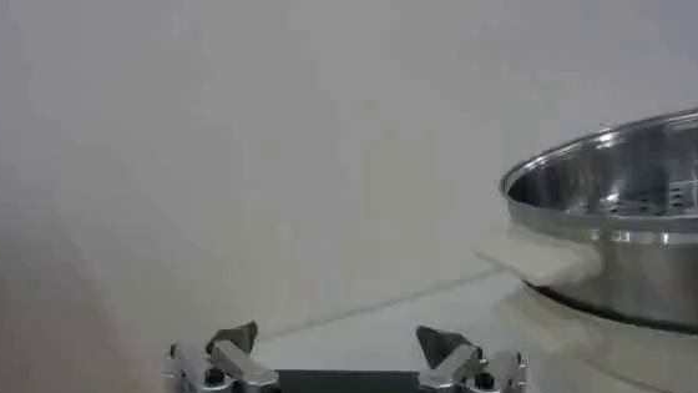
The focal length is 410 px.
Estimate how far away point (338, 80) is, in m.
0.58
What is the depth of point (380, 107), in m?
0.60
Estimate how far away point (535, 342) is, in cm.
29.6
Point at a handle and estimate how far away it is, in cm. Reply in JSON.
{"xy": [549, 260], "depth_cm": 27.0}
